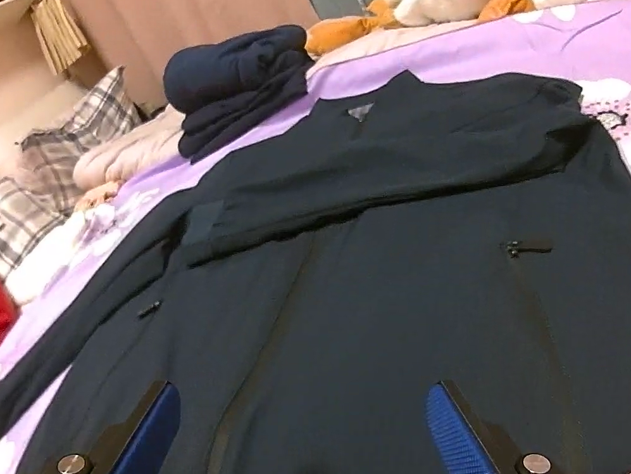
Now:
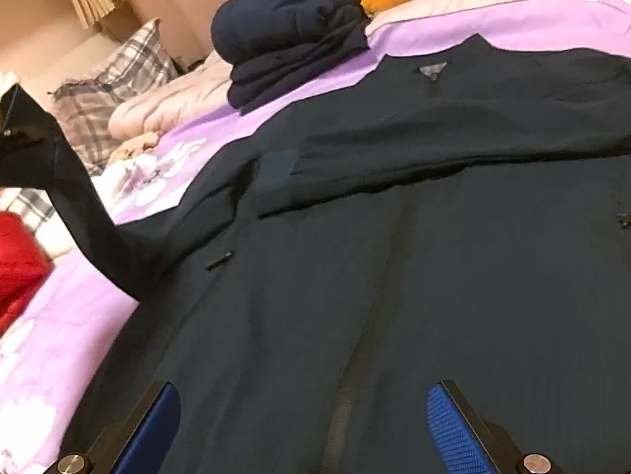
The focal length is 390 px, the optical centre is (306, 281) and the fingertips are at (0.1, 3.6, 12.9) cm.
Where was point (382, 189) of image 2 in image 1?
[290, 236]
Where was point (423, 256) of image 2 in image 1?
[311, 300]
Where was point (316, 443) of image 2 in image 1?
[201, 469]
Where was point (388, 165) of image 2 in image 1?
[296, 212]
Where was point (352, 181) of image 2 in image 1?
[265, 230]
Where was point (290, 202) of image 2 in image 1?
[212, 252]
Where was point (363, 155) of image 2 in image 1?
[275, 204]
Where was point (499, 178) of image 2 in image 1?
[395, 218]
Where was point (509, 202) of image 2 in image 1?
[399, 241]
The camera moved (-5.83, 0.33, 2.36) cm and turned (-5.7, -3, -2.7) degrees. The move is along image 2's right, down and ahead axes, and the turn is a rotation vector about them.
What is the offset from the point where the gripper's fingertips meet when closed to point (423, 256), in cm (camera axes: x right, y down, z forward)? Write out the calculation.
Same point in image 1: (311, 300)
Lens distortion: small
With the camera's turn undone = (311, 300) rotated by (5.7, 3, 2.7) degrees = (331, 262)
Disparity in x = 331 − 423 = -92 px
Pixels from centre = 331 − 306 = 25 px
Depth = (focal length × move right − pixels from centre × move ahead) / disparity = (390 × (-5.83) − 25 × 2.36) / (-92) = (-2273.7 − 59) / (-92) = -2332.7 / (-92) = 25.4 cm
Right of the camera ≈ 7.8 cm
Down from the camera ≈ -1.7 cm
From the fingertips = (right, down, depth) − fingertips = (7.8, -1.7, 25.4) − (0.1, 3.6, 12.9) = (7.7, -5.3, 12.5) cm
Between the fingers? no
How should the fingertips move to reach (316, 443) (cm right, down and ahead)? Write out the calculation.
Same point in image 1: (201, 469)
Lens distortion: too large to triangulate
Depth ≈ 18.7 cm
Right of the camera ≈ 0.5 cm
Down from the camera ≈ 8.2 cm
From the fingertips = (right, down, depth) − fingertips = (0.5, 8.2, 18.7) − (0.1, 3.6, 12.9) = (0.4, 4.6, 5.8) cm
Between the fingers? no
